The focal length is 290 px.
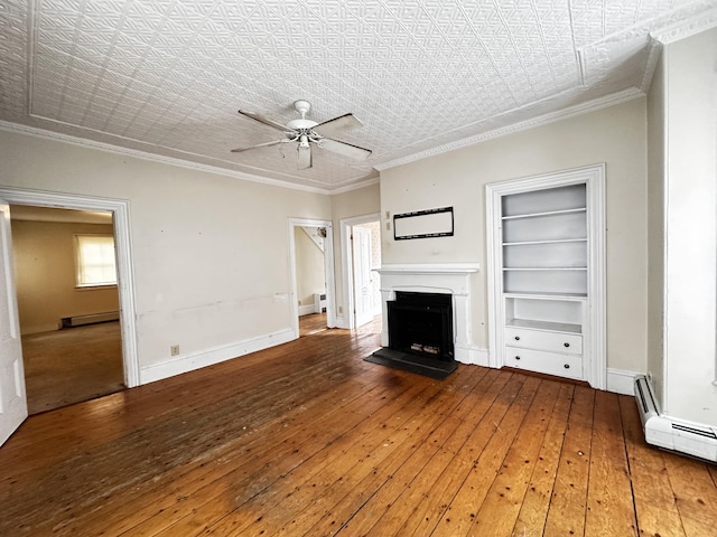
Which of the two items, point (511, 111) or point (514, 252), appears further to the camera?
point (514, 252)

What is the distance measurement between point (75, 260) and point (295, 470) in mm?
8253

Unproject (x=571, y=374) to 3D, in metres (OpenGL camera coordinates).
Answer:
(2.20, -1.09, -3.04)

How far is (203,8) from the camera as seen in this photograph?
5.24ft

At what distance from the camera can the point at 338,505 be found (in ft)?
5.37

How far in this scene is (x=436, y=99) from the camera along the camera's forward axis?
2.63 meters

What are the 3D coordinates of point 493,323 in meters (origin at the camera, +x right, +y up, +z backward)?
(1.59, -0.65, -3.48)

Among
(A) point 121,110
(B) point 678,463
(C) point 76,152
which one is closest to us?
(B) point 678,463

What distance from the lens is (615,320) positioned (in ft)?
9.11

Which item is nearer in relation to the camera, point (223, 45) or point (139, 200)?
point (223, 45)

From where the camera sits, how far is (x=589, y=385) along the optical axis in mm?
2914

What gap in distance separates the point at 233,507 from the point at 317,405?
1.17 meters

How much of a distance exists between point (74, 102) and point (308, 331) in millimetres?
4376

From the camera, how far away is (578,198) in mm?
3174

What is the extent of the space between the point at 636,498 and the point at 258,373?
11.3 feet

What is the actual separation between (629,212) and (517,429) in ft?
7.12

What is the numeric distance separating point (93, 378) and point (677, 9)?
6.24 meters

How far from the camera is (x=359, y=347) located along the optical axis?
455cm

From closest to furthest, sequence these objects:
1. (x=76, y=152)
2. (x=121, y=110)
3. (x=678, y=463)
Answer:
(x=678, y=463), (x=121, y=110), (x=76, y=152)

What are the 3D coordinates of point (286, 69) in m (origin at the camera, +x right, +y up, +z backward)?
(-0.52, 1.43, -2.12)

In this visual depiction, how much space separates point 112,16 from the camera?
1.64 meters

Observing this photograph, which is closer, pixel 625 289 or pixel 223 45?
pixel 223 45

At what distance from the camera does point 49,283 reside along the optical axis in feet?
21.7
